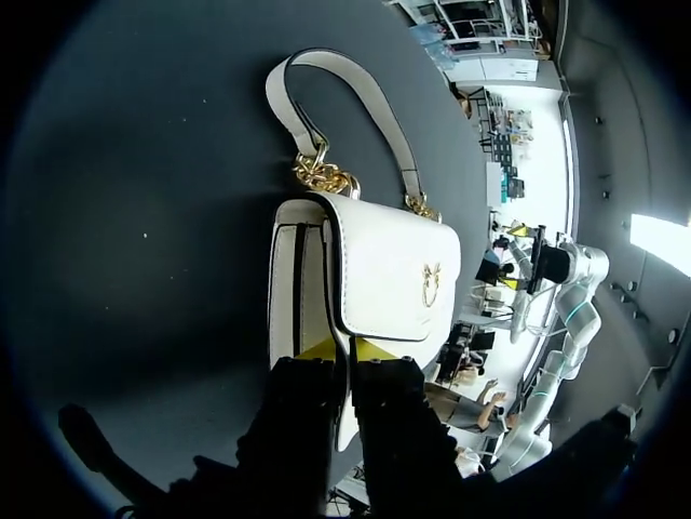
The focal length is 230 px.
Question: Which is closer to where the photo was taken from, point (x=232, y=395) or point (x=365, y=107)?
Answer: Point (x=232, y=395) is in front.

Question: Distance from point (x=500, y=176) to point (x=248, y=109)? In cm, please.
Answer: Around 167.3cm, point to point.

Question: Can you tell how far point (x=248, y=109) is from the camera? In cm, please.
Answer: Roughly 9.0cm from the viewpoint.

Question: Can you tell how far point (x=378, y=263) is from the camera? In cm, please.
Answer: Maybe 11.0cm.

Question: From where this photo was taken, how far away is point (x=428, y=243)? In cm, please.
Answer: Roughly 15.5cm from the viewpoint.

